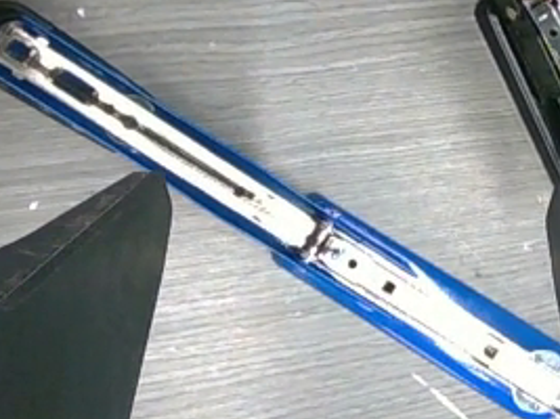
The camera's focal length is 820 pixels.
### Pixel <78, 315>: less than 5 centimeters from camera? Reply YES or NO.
NO.

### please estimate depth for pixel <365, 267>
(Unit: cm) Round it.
32 centimeters.

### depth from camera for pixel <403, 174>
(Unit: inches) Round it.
13 inches.

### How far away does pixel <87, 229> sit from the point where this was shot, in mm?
115 millimeters.

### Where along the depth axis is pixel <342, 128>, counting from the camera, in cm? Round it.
33 centimeters.

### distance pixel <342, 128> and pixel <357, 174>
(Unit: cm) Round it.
2 centimeters.

